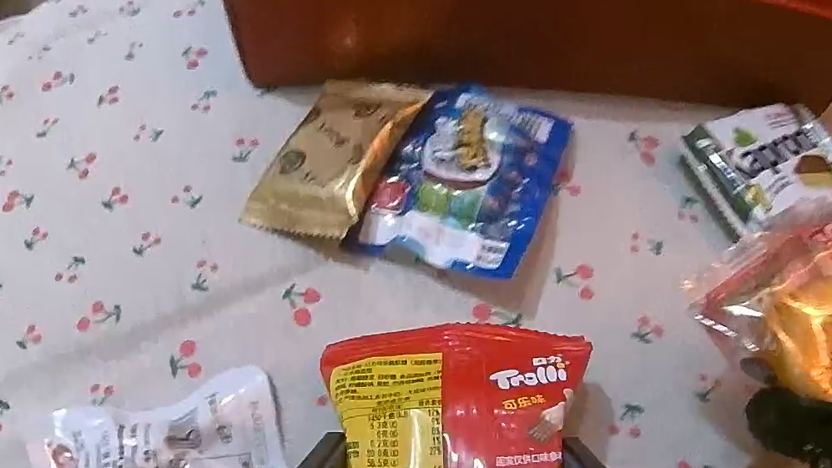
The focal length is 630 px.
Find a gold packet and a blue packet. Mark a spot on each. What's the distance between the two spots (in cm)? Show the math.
Gold packet: pixel (317, 183), depth ≈ 21.7 cm
Blue packet: pixel (461, 194), depth ≈ 21.7 cm
Gap in the image plane ≈ 5.2 cm
Depth gap = 21.7 − 21.7 = 0.0 cm
Total distance = √(gap in the image plane² + depth gap²) = √(5.2² + 0.0²) = 5.2 cm
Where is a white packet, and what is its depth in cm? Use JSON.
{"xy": [219, 431], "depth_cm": 18.3}
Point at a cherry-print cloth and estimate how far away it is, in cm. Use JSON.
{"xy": [39, 239], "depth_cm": 21.5}
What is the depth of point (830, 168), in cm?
24.0
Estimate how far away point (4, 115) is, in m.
0.241
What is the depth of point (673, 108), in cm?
26.6
